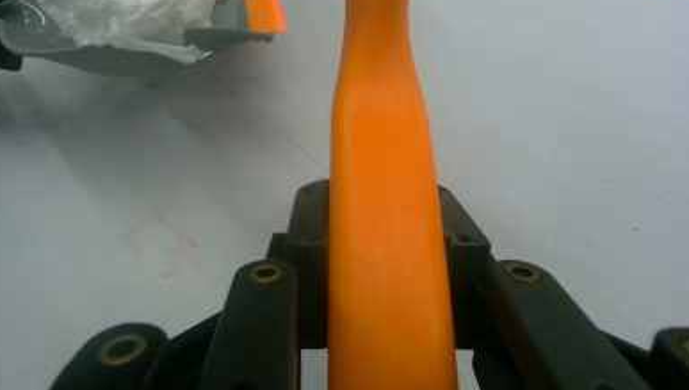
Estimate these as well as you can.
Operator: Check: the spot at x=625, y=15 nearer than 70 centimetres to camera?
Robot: yep
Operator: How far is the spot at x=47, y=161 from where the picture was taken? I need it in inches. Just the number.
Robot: 10.5
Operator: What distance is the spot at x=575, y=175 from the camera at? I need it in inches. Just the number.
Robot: 8.5
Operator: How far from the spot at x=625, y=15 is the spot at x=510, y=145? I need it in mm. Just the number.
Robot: 159
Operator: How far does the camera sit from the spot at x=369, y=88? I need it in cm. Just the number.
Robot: 9.1
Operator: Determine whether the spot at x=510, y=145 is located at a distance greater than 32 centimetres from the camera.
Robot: nope
